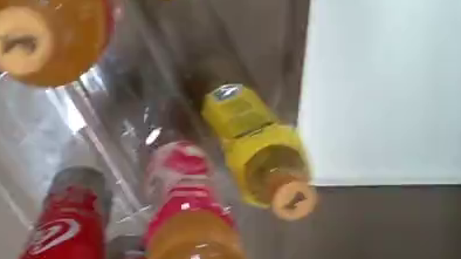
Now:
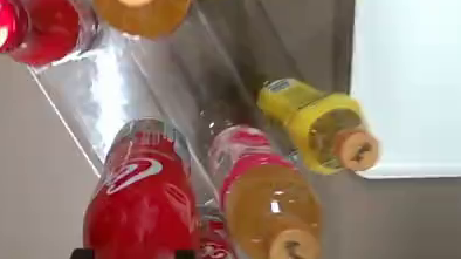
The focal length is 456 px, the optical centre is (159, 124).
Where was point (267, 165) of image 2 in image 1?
[194, 213]
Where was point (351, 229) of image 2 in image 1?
[293, 233]
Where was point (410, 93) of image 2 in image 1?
[360, 100]
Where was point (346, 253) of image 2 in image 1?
[288, 256]
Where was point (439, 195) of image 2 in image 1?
[382, 201]
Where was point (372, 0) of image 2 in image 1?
[328, 2]
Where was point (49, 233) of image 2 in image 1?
out of view
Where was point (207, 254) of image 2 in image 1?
out of view
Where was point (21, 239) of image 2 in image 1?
out of view
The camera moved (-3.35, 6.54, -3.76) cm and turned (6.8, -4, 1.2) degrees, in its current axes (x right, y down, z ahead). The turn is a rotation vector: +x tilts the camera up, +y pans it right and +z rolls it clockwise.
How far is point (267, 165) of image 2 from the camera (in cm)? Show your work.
In image 1: (194, 213)
Lens distortion: small
With the camera's turn undone = (194, 213) rotated by (-6.8, 4, -1.2) degrees = (230, 271)
Parallax in y = 271 - 165 = 106 px
Pixels from centre = 271 - 124 = 147 px
Depth = (focal length * move down - pixels from centre * move ahead) / parallax = (456 * 6.54 - 147 * (-3.76)) / 106 = (2982.24 - (-552.72)) / 106 = 3534.96 / 106 = 33.3 cm
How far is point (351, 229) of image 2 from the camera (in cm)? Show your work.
In image 1: (293, 233)
Lens distortion: small
With the camera's turn undone = (293, 233) rotated by (-6.8, 4, -1.2) degrees = (337, 292)
Parallax in y = 292 - 229 = 63 px
Pixels from centre = 292 - 124 = 168 px
Depth = (focal length * move down - pixels from centre * move ahead) / parallax = (456 * 6.54 - 168 * (-3.76)) / 63 = (2982.24 - (-631.68)) / 63 = 3613.92 / 63 = 57.4 cm
